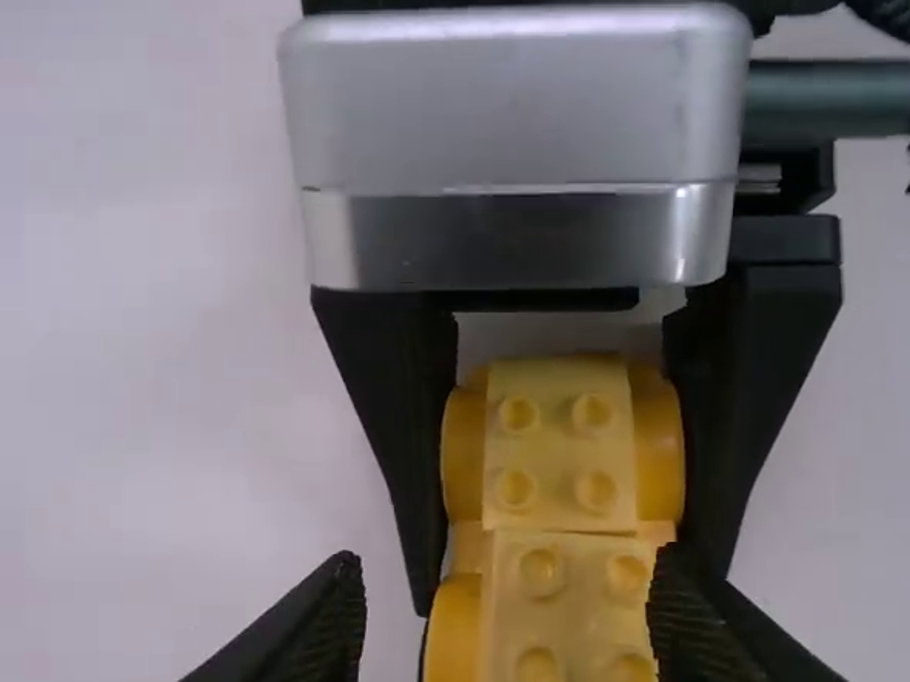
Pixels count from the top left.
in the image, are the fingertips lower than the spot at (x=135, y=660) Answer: no
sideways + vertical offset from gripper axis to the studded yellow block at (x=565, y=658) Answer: right: 1.1 cm / down: 2.5 cm
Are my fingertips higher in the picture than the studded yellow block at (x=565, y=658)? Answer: yes
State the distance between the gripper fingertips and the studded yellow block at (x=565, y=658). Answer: 2.8 cm
